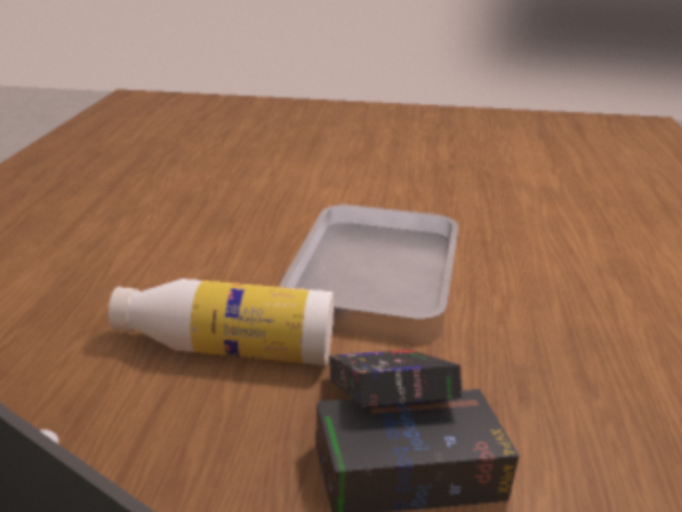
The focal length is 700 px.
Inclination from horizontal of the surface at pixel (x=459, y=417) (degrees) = 0 deg
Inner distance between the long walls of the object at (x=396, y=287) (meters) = 0.113 m
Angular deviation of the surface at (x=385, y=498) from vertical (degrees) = 0 deg
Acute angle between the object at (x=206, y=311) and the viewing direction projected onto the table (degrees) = 86 deg
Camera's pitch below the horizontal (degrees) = 27 deg
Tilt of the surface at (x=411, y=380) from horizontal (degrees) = 61 deg
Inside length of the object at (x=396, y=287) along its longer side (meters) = 0.175 m
